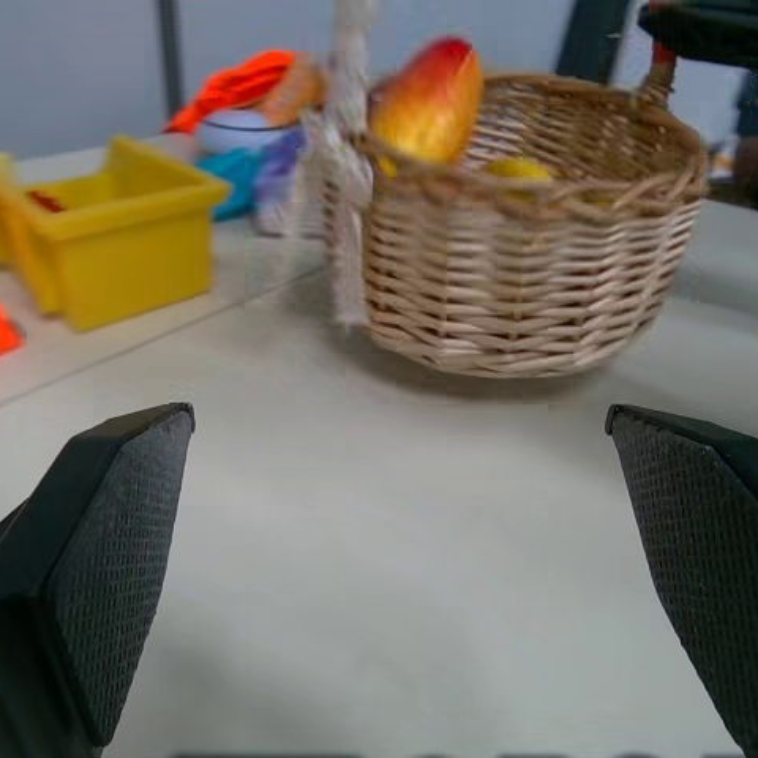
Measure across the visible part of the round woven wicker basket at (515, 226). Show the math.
True span ≈ 15.1 cm
Edge pixels: (366, 235), (695, 216)
Span in pixels = √((695 − 366)² + (235 − 216)²) = 330 px
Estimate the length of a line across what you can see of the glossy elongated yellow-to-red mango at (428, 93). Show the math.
True span ≈ 4.7 cm
Edge pixels: (393, 78), (475, 115)
Span in pixels = √((475 − 393)² + (115 − 78)²) = 90 px
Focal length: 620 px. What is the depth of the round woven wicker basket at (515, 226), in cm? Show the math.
Depth = focal length × true span / span in pixels = 620 × 15.1 / 330 = 28.4 cm
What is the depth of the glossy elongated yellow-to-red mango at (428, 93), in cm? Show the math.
Depth = focal length × true span / span in pixels = 620 × 4.7 / 90 = 32.4 cm
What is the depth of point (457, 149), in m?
0.319
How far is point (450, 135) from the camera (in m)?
0.312
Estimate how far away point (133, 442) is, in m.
0.078
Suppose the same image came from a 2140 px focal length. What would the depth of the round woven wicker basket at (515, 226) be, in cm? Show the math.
Depth = focal length × true span / span in pixels = 2140 × 15.1 / 330 = 97.9 cm
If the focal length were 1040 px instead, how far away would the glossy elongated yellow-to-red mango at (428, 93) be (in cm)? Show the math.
Depth = focal length × true span / span in pixels = 1040 × 4.7 / 90 = 54.3 cm
